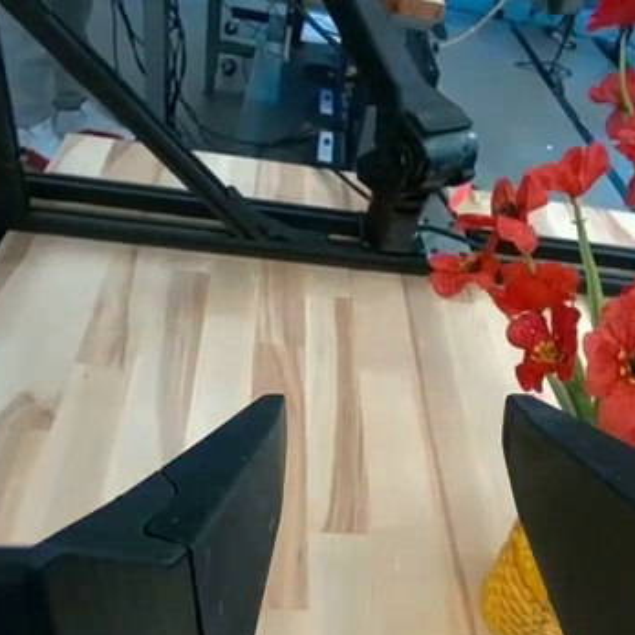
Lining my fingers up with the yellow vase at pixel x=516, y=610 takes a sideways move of 0.084 metres to the right.
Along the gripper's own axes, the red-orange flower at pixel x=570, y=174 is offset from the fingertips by 0.067 metres to the right, 0.031 metres up and 0.123 metres forward.
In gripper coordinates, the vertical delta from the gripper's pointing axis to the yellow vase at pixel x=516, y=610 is 0.222 metres down.
